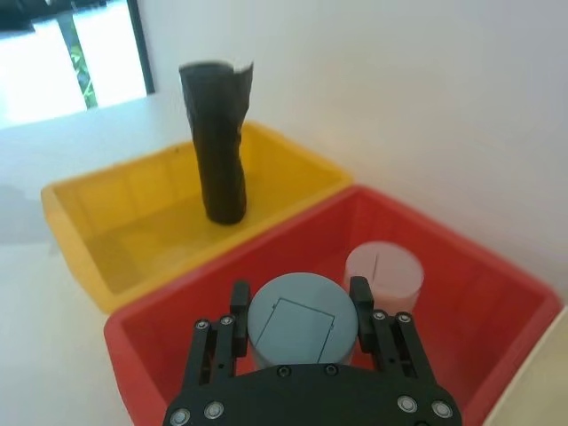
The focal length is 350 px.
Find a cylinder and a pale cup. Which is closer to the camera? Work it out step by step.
Cylinder: pixel (295, 319), depth ≈ 15.0 cm
Pale cup: pixel (381, 272), depth ≈ 22.6 cm
Comparison: 15.0 < 22.6
Answer: cylinder
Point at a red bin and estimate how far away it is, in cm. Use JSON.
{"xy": [479, 311], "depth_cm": 26.7}
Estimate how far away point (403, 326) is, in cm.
14.2
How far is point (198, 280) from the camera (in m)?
0.24
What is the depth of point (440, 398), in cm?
10.0
